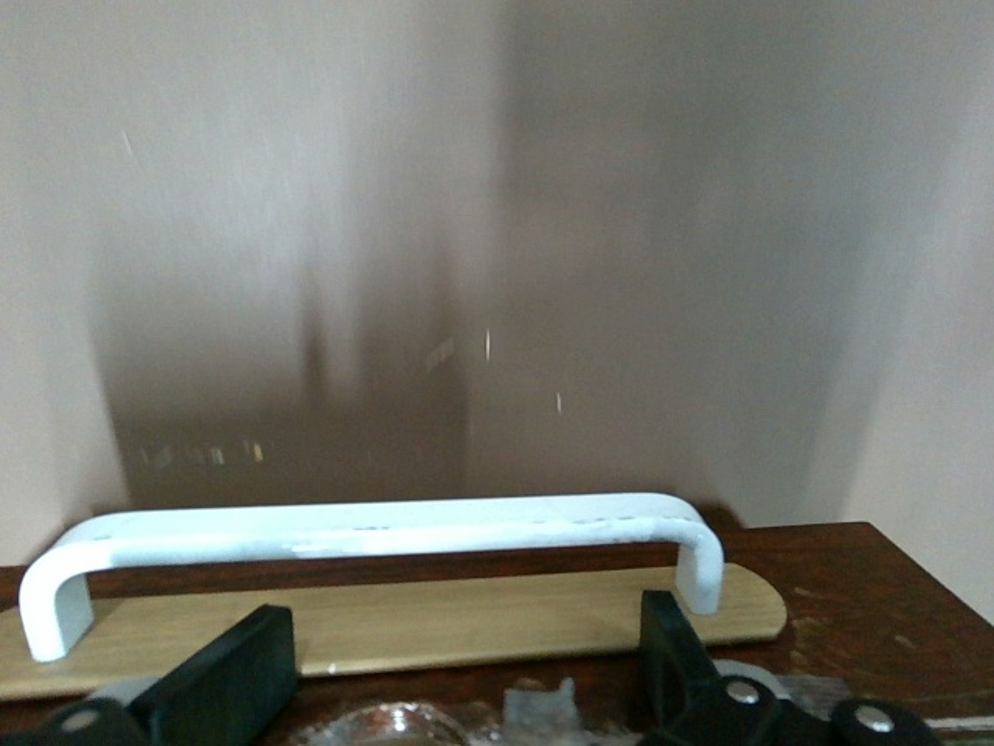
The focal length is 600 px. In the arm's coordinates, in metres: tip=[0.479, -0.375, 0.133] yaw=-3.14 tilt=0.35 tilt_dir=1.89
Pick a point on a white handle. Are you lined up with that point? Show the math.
White handle: at (432, 527)
Where the gripper would land: (446, 392)
Gap right in the image ≈ -0.008 m
Gap up in the image ≈ 0.015 m, ignoring height (the point only appears below the landing spot because of the viewpoint)
Image right, in the arm's axes = (cos(yaw), sin(yaw)) = (cos(-3.14), sin(-3.14)) = (-1.000, -0.002)
Image up, in the arm's axes = (-sin(yaw), cos(yaw)) = (0.002, -1.000)
Move = gap right × image right + gap up × image up = -0.008 × (-1.000, -0.002) + 0.015 × (0.002, -1.000) = (0.008, -0.015) m
Goal = tip + move = (0.479, -0.375) + (0.008, -0.015) = (0.487, -0.390) m
Length of the move = √(0.008² + (-0.015)²) = 0.017 m
Lined up (within 0.02 m)? 0.017 < 0.02, so yes
